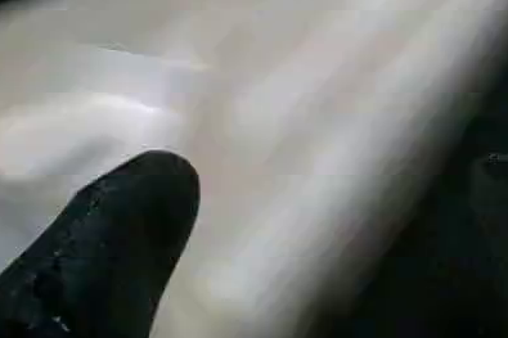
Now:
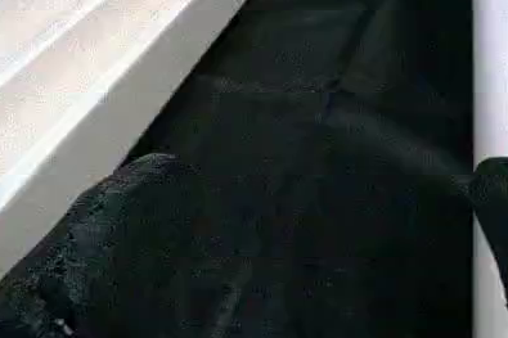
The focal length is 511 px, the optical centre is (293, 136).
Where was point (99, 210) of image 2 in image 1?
on the gripper
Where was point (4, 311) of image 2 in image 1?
on the gripper
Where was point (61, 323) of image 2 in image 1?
on the gripper
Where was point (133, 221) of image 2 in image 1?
on the gripper
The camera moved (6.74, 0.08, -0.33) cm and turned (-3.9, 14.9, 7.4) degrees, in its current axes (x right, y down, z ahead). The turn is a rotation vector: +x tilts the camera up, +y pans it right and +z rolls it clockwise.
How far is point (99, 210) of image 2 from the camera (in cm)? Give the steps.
In image 1: it moves with the camera, so can't triangulate
Estimated depth ≈ 7.5 cm
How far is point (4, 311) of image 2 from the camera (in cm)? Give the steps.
In image 1: it moves with the camera, so can't triangulate
Estimated depth ≈ 6.0 cm
